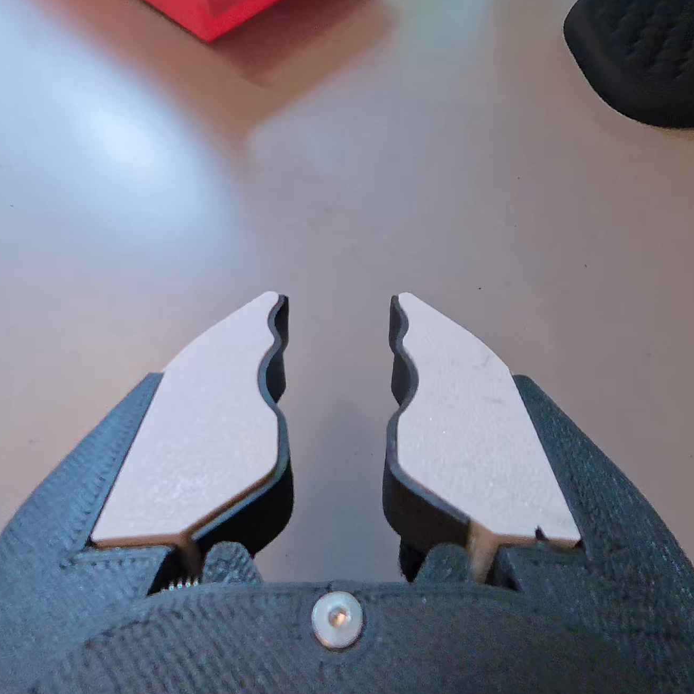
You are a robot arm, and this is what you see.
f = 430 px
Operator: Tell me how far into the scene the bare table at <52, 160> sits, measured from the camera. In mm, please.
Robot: approx. 223 mm
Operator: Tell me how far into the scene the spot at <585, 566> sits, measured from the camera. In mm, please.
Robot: approx. 61 mm
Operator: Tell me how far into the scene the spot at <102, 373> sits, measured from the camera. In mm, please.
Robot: approx. 187 mm
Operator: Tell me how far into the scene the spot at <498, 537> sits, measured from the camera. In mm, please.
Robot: approx. 64 mm
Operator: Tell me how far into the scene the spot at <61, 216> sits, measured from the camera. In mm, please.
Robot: approx. 212 mm
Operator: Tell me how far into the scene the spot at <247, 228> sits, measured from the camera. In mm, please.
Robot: approx. 220 mm
